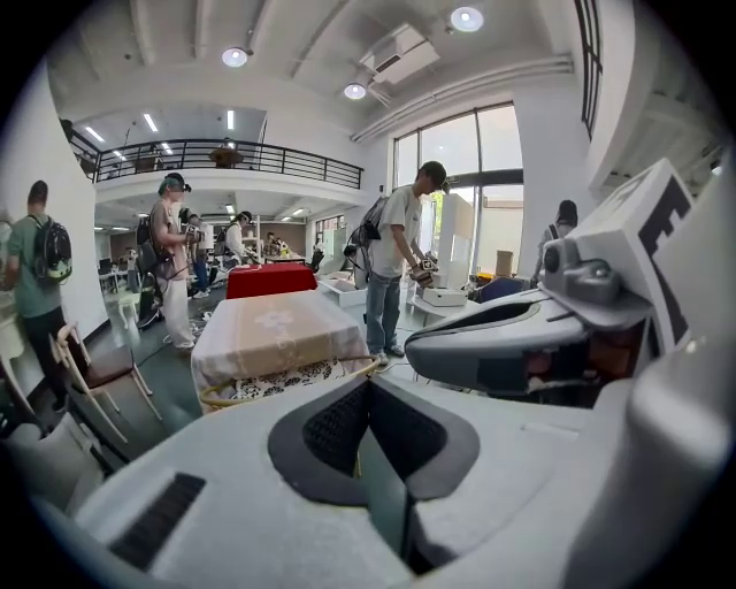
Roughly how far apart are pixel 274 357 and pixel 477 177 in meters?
4.511

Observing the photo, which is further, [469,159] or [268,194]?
[268,194]

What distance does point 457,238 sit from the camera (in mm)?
2667

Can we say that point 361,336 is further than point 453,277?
No

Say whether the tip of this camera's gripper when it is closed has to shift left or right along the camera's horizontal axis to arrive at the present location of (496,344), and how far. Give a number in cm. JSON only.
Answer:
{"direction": "right", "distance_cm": 5.0}

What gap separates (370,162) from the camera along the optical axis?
15.581ft

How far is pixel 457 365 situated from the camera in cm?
7.8

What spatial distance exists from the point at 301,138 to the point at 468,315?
5760 millimetres

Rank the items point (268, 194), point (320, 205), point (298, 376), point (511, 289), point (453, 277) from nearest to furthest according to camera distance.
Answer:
point (298, 376) < point (511, 289) < point (453, 277) < point (268, 194) < point (320, 205)

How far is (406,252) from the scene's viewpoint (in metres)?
1.247

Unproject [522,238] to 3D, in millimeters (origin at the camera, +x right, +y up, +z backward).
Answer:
(2786, 935, -2442)

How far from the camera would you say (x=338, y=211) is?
571.0cm

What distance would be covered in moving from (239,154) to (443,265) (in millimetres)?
5269

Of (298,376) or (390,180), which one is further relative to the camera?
(390,180)

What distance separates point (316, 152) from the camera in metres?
4.033

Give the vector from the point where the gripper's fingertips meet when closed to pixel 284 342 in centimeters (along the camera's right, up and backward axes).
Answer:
(-29.4, -12.5, -44.1)

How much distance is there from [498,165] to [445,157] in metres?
1.322

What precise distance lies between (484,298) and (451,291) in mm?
734

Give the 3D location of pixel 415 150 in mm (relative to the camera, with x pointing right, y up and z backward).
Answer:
(1324, 3892, -3938)

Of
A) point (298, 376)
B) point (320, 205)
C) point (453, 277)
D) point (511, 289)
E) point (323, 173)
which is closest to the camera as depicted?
point (298, 376)

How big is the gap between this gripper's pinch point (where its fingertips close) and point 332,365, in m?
0.652

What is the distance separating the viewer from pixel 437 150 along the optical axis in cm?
350.8

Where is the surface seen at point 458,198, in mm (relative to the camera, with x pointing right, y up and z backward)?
(1450, 1481, -2409)

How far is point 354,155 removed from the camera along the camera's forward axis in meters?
4.750

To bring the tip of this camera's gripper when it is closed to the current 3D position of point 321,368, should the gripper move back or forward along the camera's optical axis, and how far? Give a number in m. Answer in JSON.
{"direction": "forward", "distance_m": 0.573}

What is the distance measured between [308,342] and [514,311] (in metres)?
0.607

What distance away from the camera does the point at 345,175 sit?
4779 millimetres
